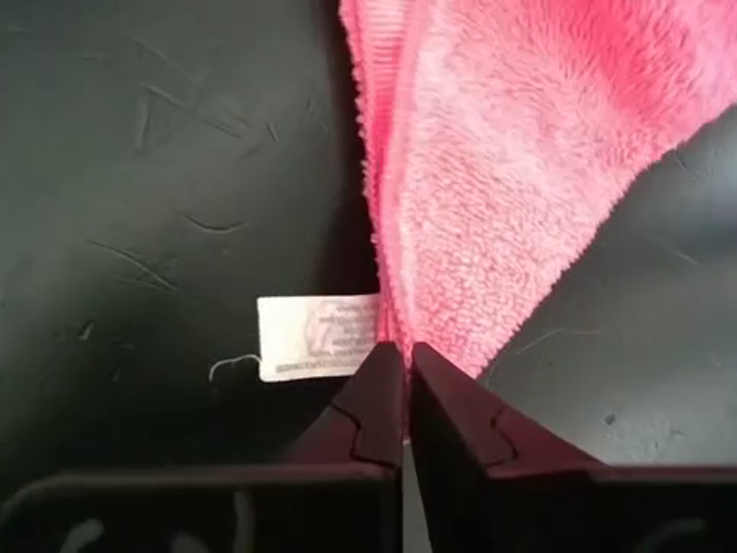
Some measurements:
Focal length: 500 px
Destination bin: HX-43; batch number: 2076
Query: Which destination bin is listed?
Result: The destination bin is HX-43.
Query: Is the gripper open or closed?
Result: Closed, or nearly so
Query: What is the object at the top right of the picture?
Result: A fuzzy pink cloth
Query: Is the camera closer to the spot at pixel (410, 125) than to the spot at pixel (730, 417)?
Result: yes
Query: Checking: how far is the spot at pixel (49, 226) from my camera right now?
Result: 3.9 in
Query: distance camera the small white tag located at (317, 334)
Result: 4.8 in
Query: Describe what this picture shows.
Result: A dark gripper is at the corner of a fuzzy pink cloth with a white tag, over a scuffed dark surface.
Query: does the spot at pixel (174, 527) sit closer to the lens than the spot at pixel (114, 112) does
Result: yes
